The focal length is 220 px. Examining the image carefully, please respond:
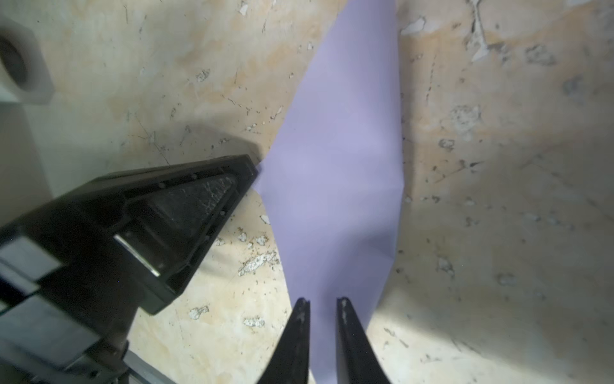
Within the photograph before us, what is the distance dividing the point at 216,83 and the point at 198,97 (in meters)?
0.021

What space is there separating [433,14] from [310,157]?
87mm

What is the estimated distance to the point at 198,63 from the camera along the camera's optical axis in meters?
0.164

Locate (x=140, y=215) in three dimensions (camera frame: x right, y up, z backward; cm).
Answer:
(-8.5, -1.3, -10.4)

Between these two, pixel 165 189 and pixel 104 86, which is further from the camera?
pixel 104 86

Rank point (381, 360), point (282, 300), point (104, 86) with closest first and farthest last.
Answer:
point (381, 360) < point (282, 300) < point (104, 86)

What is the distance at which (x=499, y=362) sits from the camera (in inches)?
3.86

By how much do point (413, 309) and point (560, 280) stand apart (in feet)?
0.197

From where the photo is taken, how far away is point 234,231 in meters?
0.160

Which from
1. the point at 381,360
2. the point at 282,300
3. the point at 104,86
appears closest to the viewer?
the point at 381,360

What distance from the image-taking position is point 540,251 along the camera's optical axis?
9.0 centimetres

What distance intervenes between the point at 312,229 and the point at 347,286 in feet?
0.118

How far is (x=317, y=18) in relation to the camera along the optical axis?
123 mm

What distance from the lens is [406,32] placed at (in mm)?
105

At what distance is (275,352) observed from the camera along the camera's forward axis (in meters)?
0.064

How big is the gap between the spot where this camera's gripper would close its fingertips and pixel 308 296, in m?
0.037

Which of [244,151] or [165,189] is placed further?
[244,151]

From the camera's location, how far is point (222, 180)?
130 mm

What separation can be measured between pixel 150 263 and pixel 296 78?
0.121 metres

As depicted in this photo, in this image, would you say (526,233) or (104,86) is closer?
(526,233)

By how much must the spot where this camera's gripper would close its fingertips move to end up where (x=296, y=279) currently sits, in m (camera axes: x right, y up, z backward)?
(-0.013, -0.004, -0.041)

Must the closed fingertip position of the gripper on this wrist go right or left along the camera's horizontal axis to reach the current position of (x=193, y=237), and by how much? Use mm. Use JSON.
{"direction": "left", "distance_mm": 71}

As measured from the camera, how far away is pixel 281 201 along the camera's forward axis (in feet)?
0.463

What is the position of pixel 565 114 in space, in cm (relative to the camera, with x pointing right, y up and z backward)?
(9.8, 2.7, -8.4)

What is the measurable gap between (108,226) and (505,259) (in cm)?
17.3

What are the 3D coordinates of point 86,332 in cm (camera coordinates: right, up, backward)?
(-8.3, -4.9, -7.8)

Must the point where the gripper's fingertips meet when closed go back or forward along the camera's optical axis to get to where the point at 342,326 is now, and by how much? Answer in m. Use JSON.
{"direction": "back", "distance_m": 0.020}
